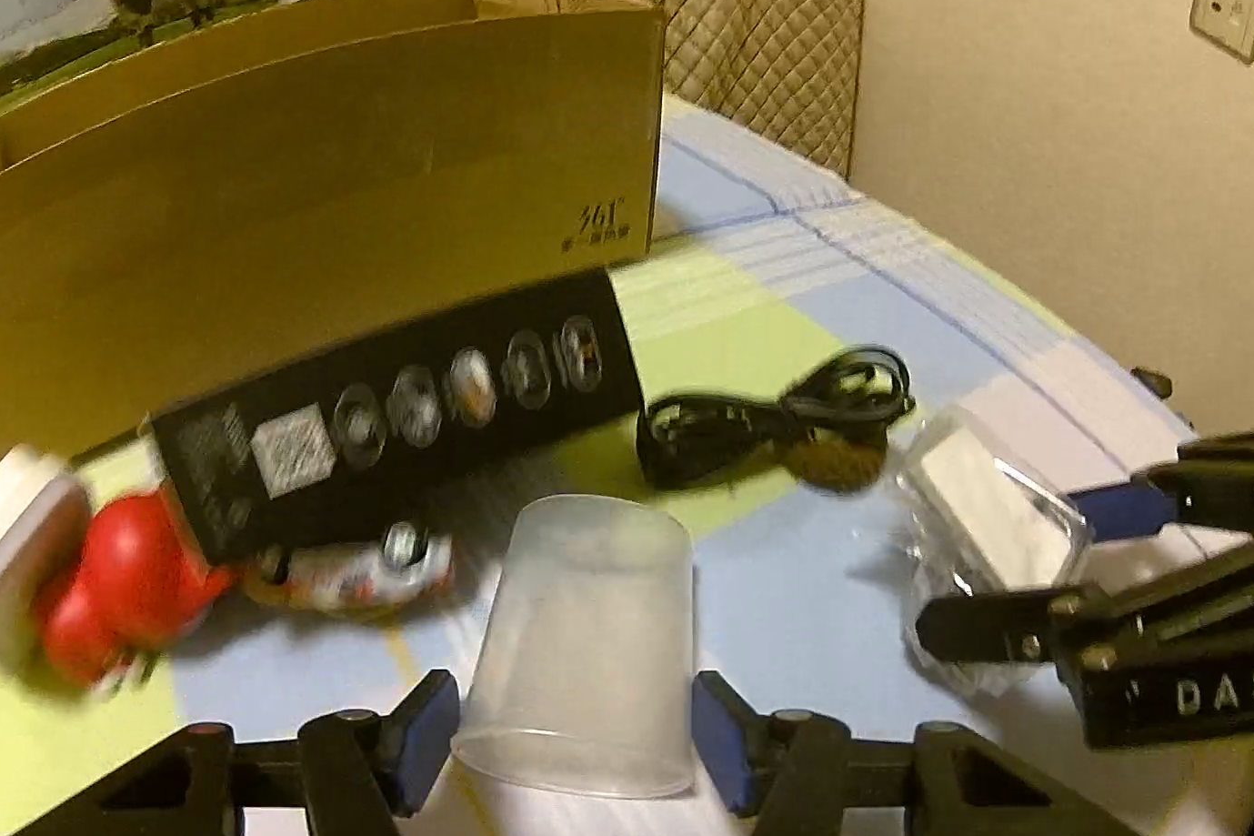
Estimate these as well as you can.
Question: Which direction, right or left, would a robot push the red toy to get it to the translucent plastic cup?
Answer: Right

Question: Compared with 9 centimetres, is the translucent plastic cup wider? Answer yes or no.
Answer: No

